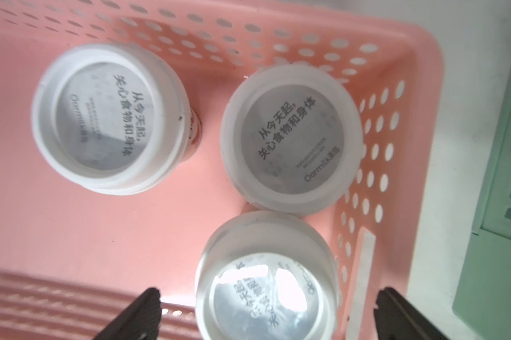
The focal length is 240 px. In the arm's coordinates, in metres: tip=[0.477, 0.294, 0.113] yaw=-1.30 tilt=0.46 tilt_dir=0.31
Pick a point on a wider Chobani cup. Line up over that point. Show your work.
Wider Chobani cup: at (118, 125)
Where the gripper would land: (269, 277)
Offset right in the image ≈ -0.073 m
Offset up in the image ≈ 0.066 m
Image right, in the arm's axes = (cos(yaw), sin(yaw)) = (cos(-1.30), sin(-1.30)) = (0.267, -0.964)
Image up, in the arm's axes = (-sin(yaw), cos(yaw)) = (0.964, 0.267)
Move = offset right × image right + offset up × image up = -0.073 × (0.267, -0.964) + 0.066 × (0.964, 0.267) = (0.044, 0.088) m
Target = tip + move = (0.477, 0.294) + (0.044, 0.088) = (0.521, 0.382) m
Distance to move = √(0.044² + 0.088²) = 0.098 m
Lined up already (within 0.02 m)? 0.098 ≥ 0.02, so no
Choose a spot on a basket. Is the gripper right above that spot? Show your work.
Basket: at (38, 254)
Where the gripper would land: (269, 277)
Offset right in the image ≈ -0.188 m
Offset up in the image ≈ -0.022 m (measured parallel to the ground, though from here the point appears above the landing spot)
Image right, in the arm's axes = (cos(yaw), sin(yaw)) = (cos(-1.30), sin(-1.30)) = (0.267, -0.964)
Image up, in the arm's axes = (-sin(yaw), cos(yaw)) = (0.964, 0.267)
Move = offset right × image right + offset up × image up = -0.188 × (0.267, -0.964) + (-0.022) × (0.964, 0.267) = (-0.071, 0.175) m
Target = tip + move = (0.477, 0.294) + (-0.071, 0.175) = (0.406, 0.469) m
Distance to move = √((-0.071)² + 0.175²) = 0.189 m
Lined up (within 0.02 m)? 0.189 ≥ 0.02, so no
